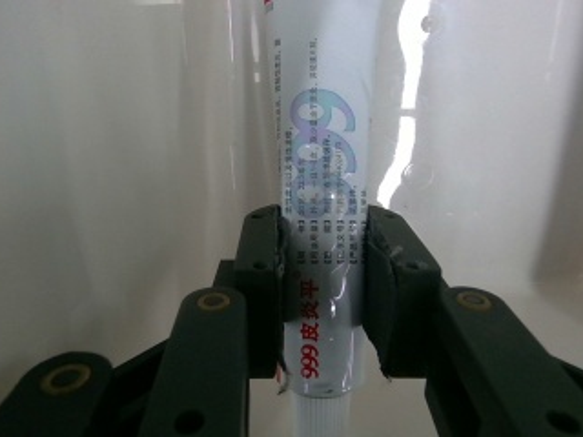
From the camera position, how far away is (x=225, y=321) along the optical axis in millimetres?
66

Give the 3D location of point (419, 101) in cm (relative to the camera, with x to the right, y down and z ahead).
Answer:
(5.0, -4.6, 15.4)

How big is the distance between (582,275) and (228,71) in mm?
173

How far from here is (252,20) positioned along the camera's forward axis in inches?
5.82

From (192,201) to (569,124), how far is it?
0.507 feet

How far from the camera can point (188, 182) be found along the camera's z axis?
0.17 metres

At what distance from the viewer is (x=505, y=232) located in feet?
0.55

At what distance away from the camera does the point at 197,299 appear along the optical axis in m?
0.07

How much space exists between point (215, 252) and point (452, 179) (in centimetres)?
10.6

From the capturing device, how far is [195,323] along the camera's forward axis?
0.07 meters

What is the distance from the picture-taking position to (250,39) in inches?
5.89

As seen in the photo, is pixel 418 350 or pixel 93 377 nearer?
pixel 93 377

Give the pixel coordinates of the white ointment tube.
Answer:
(323,210)

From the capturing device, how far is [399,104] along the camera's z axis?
0.15 metres

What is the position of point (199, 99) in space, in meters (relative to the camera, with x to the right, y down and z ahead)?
(-0.037, -0.048, 0.157)

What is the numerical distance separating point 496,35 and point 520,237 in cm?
8.2

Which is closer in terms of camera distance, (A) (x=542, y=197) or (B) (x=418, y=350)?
(B) (x=418, y=350)

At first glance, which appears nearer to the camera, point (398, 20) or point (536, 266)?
point (398, 20)
